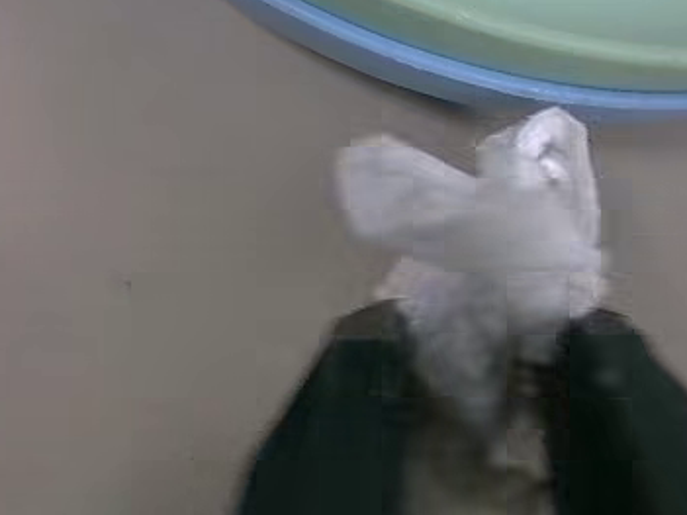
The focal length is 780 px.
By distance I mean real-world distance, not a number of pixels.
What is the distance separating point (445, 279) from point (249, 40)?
0.196 ft

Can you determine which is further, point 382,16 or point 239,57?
point 239,57

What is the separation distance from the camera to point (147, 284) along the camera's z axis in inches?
4.45

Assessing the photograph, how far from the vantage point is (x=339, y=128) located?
0.410 ft

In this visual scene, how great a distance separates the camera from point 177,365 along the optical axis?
10.9 cm

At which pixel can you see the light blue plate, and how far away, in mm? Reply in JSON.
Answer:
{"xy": [345, 40], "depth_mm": 106}

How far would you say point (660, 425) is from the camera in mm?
71

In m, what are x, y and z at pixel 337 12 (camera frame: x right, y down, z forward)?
(-0.001, -0.033, 0.104)

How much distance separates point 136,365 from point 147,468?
1.4cm

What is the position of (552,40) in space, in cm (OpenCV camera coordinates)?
(2.7, -2.8, 9.7)

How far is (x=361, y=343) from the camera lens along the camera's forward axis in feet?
0.267

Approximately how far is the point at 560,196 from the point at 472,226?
0.037 feet

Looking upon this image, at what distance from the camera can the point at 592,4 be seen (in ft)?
0.452

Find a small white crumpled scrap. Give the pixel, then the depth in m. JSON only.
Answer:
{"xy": [482, 243], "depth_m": 0.090}

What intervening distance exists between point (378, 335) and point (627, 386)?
0.026 metres

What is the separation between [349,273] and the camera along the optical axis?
0.117 metres

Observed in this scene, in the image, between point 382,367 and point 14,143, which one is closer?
point 382,367

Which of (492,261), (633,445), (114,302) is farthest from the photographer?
(114,302)

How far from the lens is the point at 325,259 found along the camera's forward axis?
117 millimetres
